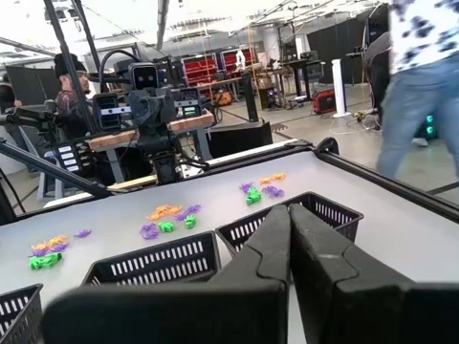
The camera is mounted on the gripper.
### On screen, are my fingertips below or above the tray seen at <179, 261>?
The fingertips appear above the tray seen at <179, 261> in the image.

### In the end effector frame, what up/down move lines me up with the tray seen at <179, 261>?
Approximately 18.8 cm down.

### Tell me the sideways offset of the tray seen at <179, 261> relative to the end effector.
Estimate: 10.9 cm to the left.

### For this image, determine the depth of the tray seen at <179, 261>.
The camera is 39.2 cm from the tray seen at <179, 261>.

